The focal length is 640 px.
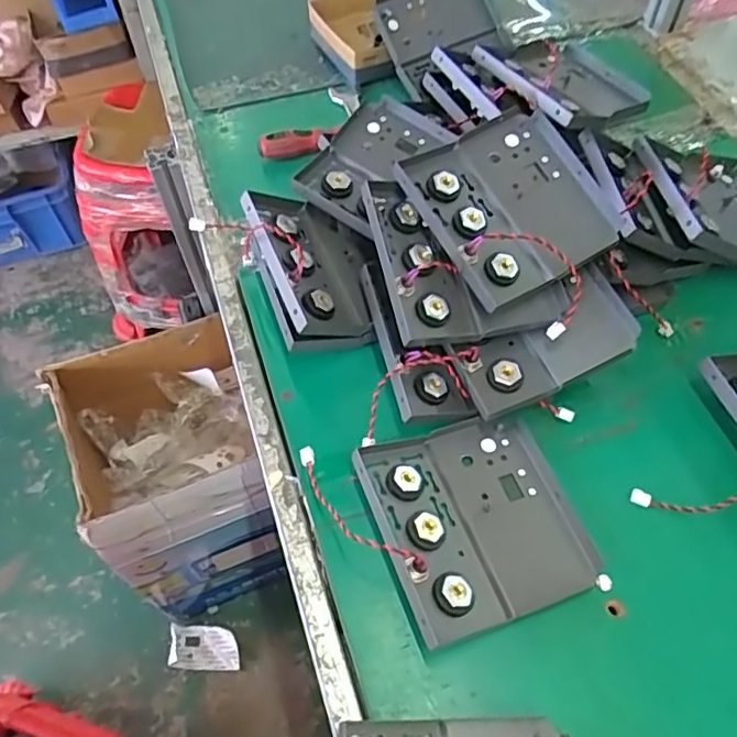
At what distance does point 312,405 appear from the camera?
0.584 meters

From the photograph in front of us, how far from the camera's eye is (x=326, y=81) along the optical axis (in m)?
0.834

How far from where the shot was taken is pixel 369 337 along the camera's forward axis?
59.6 centimetres

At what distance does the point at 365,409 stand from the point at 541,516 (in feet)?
0.565

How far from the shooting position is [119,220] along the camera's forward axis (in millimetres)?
1258

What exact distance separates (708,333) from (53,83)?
1356 millimetres

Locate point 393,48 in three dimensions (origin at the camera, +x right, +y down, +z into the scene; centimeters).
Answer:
(3.1, -39.5, 79.6)

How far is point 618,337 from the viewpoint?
546 millimetres

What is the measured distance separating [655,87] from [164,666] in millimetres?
1211

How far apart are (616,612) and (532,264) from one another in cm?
28.3

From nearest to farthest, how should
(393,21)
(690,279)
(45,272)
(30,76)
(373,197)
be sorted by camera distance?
1. (373,197)
2. (690,279)
3. (393,21)
4. (30,76)
5. (45,272)

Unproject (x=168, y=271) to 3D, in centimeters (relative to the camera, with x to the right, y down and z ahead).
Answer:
(-54.2, -26.5, 175.0)

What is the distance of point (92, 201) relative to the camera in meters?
1.223

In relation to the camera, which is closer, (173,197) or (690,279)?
(690,279)

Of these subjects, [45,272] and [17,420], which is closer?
[17,420]

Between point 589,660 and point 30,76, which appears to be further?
point 30,76

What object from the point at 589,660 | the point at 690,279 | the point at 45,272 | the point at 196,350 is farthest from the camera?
the point at 45,272

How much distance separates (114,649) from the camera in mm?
1213

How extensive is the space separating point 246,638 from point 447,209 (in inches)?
36.48

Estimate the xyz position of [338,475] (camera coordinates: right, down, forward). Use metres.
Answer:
(-0.025, 0.090, 0.541)

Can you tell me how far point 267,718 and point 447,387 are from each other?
2.806ft

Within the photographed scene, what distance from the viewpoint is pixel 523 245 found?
0.547 m

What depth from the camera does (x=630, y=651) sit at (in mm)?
469
